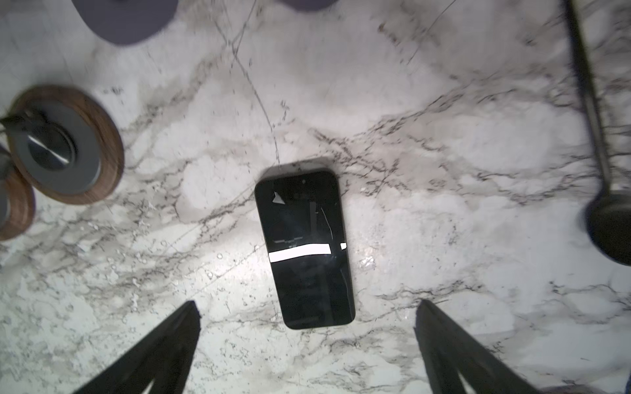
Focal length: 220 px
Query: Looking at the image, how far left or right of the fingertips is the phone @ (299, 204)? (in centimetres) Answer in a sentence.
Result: It's 0.4 cm left.
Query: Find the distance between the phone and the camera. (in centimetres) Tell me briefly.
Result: 18.3 cm from the camera.
